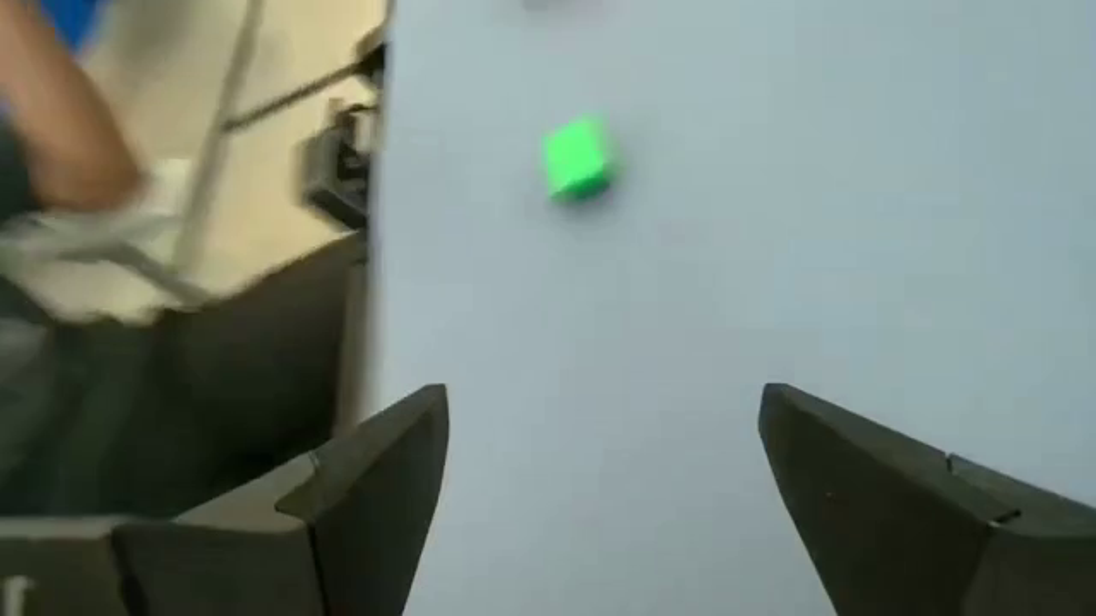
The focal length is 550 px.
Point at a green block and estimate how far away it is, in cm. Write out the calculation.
Position in the image: (576, 148)
Opposite edges: (568, 125), (585, 195)
Apparent size = sqrt((585 - 568)^2 + (195 - 125)^2) = 72 px
Real size ≈ 3.9 cm
Depth = focal length * real size / apparent size = 550 * 3.9 / 72 = 29.8 cm
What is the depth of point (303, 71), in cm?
206.8
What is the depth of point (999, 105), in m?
0.24
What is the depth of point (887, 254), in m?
0.23
